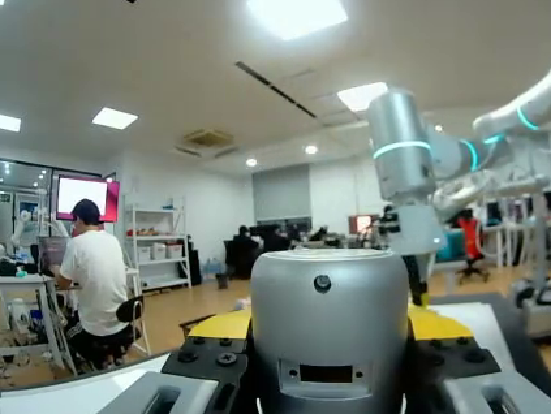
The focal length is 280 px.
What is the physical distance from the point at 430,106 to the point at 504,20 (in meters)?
1.946

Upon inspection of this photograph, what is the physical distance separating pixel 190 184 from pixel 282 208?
198.7 cm

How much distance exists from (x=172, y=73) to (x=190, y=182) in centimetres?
312.5

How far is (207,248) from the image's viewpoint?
18.293 feet

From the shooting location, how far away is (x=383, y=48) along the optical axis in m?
2.178

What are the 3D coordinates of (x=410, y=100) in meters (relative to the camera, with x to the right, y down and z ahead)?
(0.226, -0.184, 0.406)

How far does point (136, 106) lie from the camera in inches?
123.65

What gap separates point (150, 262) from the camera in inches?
173.24

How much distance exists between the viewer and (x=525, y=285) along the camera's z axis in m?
1.501

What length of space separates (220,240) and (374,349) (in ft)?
19.427

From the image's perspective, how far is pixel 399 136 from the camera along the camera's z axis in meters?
0.398

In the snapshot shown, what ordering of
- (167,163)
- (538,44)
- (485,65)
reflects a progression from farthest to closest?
1. (167,163)
2. (485,65)
3. (538,44)

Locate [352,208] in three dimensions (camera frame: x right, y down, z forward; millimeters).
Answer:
(1467, 43, 5154)

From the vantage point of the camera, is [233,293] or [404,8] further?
[233,293]

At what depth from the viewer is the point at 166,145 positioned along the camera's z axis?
4694 mm

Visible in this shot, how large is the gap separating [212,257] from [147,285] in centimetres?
165.5

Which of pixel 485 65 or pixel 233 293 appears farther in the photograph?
pixel 233 293

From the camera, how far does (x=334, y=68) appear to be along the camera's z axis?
8.531 ft

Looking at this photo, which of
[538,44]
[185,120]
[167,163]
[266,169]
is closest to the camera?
[538,44]

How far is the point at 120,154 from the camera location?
4.633 metres

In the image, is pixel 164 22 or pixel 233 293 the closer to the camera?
pixel 164 22

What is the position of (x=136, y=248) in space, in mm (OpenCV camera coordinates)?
(-2400, 696, 4242)

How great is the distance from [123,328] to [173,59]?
7.665 ft
